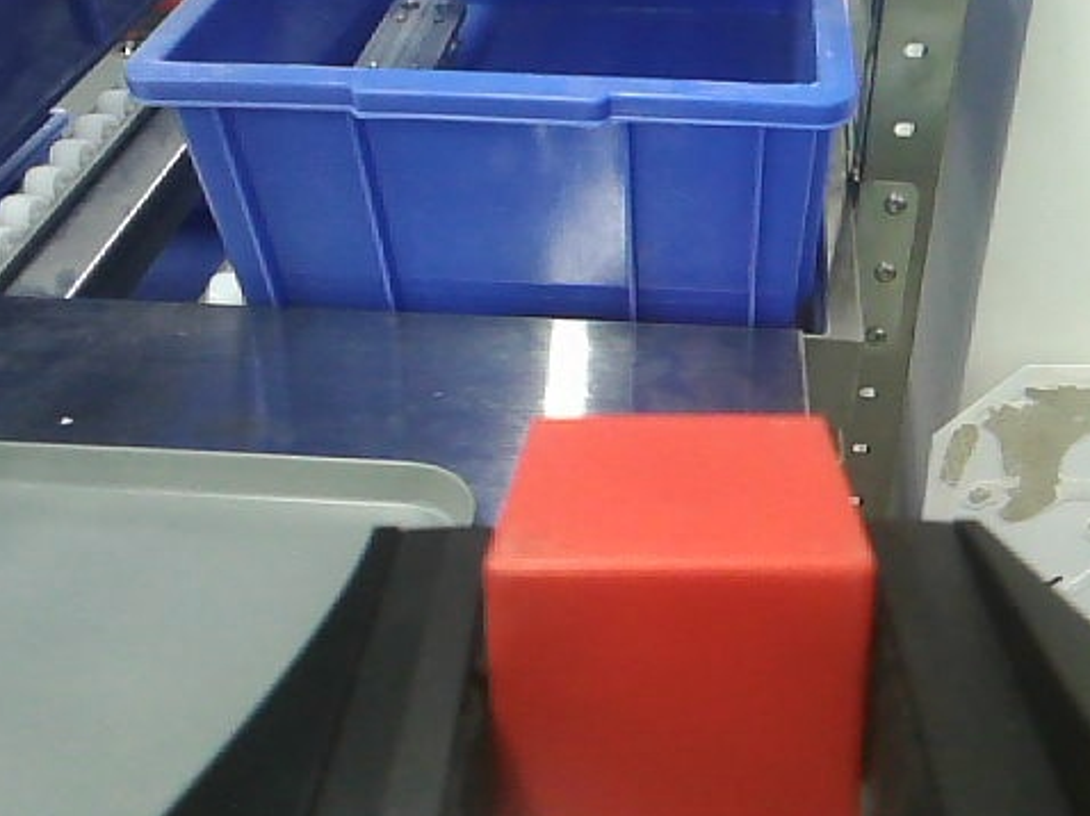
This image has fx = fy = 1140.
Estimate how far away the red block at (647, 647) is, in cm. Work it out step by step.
Physical size ~ 3.1 cm
Endpoints: (489, 647), (867, 647)
Apparent size = 867 - 489 = 378 px
Depth = focal length * physical size / apparent size = 1140 * 3.1 / 378 = 9.3 cm
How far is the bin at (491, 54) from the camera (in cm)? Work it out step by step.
Physical size ~ 34.3 cm
Endpoints: (147, 42), (854, 67)
Apparent size = sqrt((854 - 147)**2 + (67 - 42)**2) = 707 px
Depth = focal length * physical size / apparent size = 1140 * 34.3 / 707 = 55.3 cm
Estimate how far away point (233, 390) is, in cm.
54.8
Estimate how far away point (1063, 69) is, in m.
0.743
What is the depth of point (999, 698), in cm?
8.5
